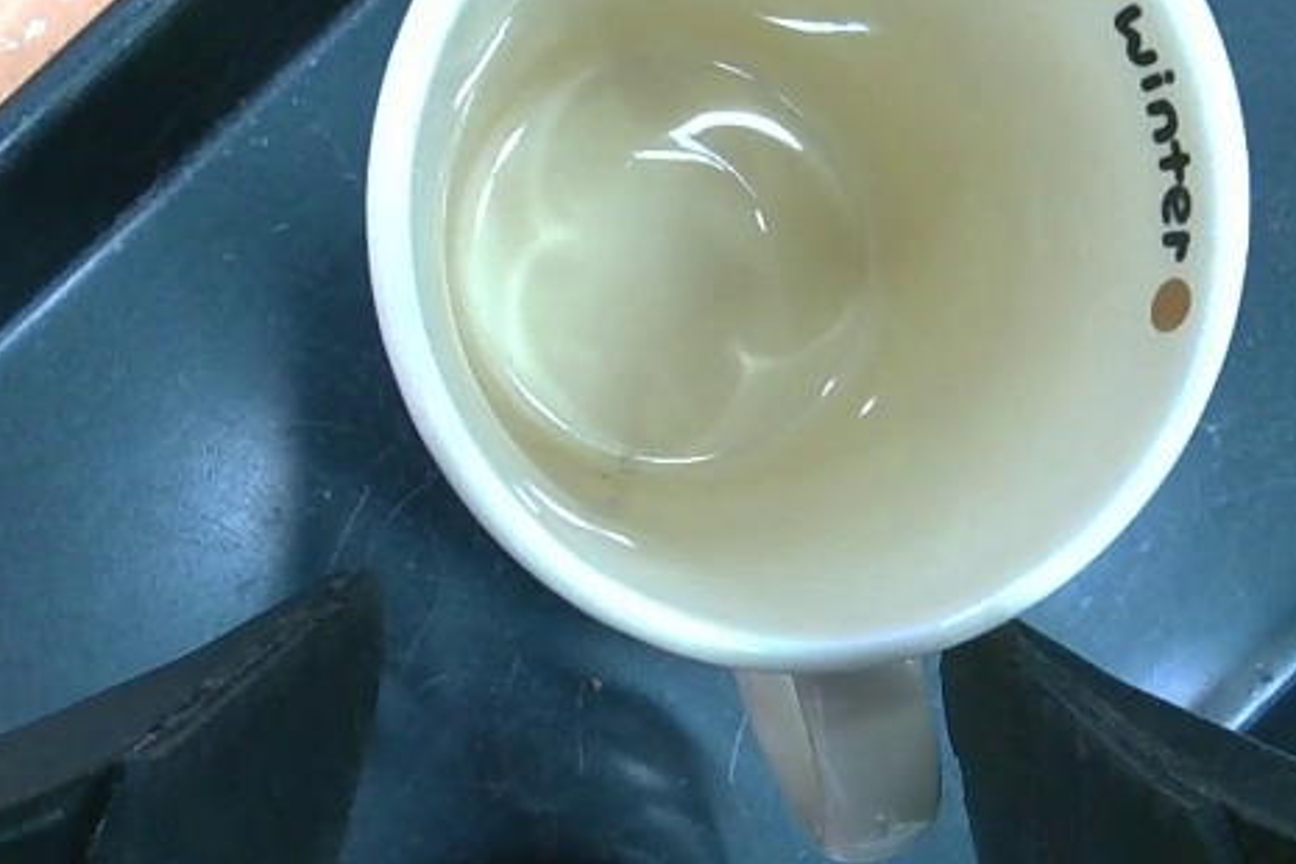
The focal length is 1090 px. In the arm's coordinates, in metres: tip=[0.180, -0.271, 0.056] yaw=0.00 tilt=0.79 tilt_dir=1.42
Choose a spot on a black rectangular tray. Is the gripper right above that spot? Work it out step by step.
Black rectangular tray: pixel (79, 413)
Going straight down, the gripper lands at: (623, 553)
Error right in the picture ~ -0.089 m
Error up in the picture ~ 0.023 m
Picture right, in the arm's axes = (cos(yaw), sin(yaw)) = (cos(0.00), sin(0.00)) = (1.000, 0.000)
Picture up, in the arm's axes = (-sin(yaw), cos(yaw)) = (0.000, 1.000)
Move = error right * picture right + error up * picture up = -0.089 * (1.000, 0.000) + 0.023 * (0.000, 1.000) = (-0.089, 0.023) m
Target = tip + move = (0.180, -0.271) + (-0.089, 0.023) = (0.091, -0.248) m
Length of the move = sqrt((-0.089)**2 + 0.023**2) = 0.092 m
Lined up (within 0.02 m)? 0.092 >= 0.02, so no
